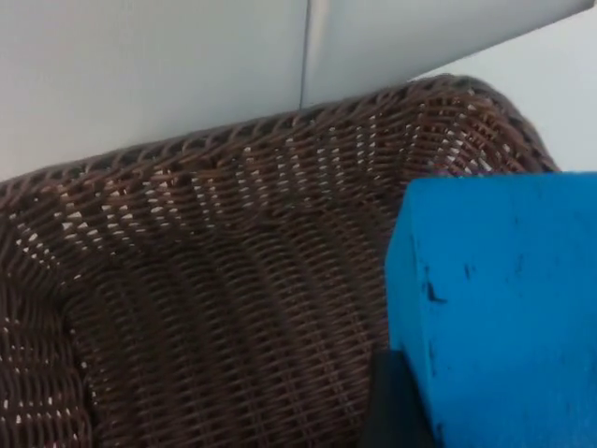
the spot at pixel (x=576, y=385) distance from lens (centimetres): 8.8
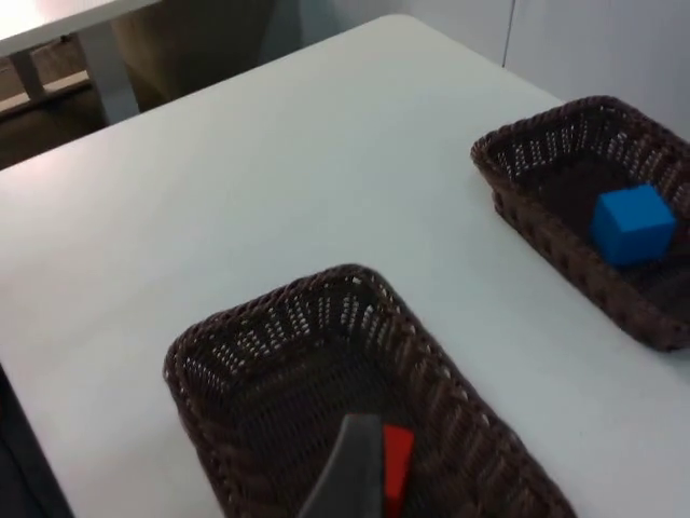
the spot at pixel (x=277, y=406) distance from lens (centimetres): 53.3
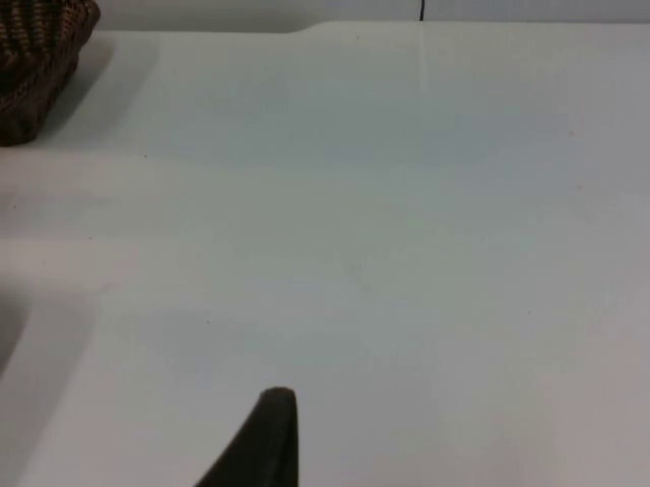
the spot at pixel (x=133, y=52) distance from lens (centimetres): 69.6
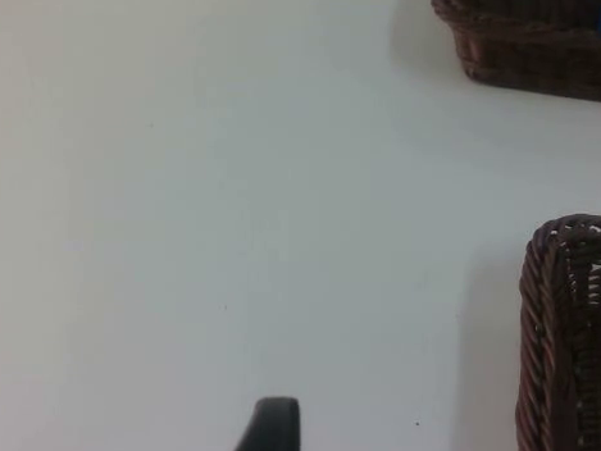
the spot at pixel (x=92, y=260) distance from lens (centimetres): 49.3
